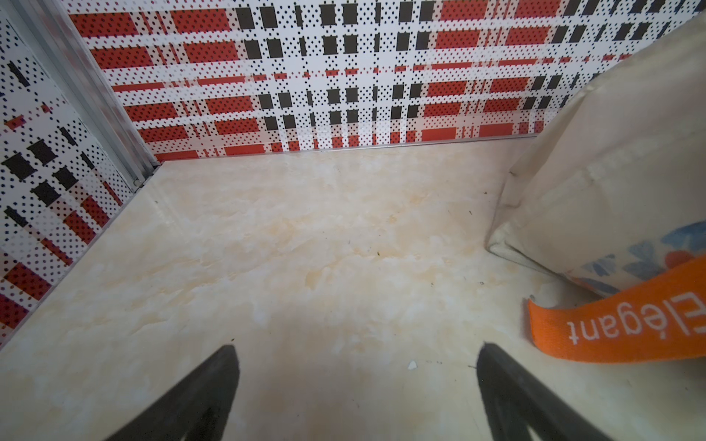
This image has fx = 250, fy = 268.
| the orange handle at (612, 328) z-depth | 15 centimetres |
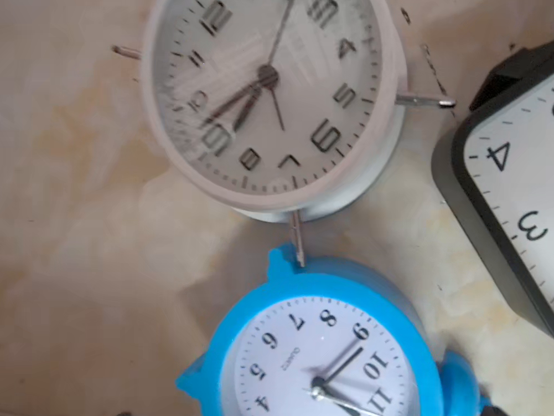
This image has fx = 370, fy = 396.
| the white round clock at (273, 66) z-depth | 16 centimetres |
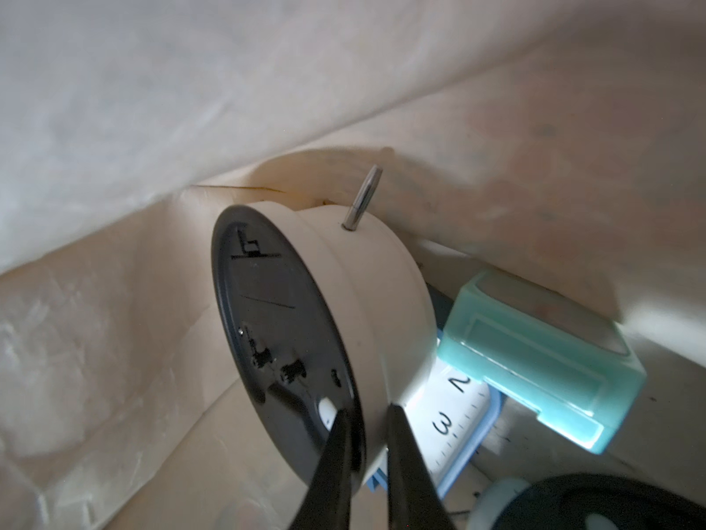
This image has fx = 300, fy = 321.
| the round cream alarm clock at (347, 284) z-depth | 9 centimetres |
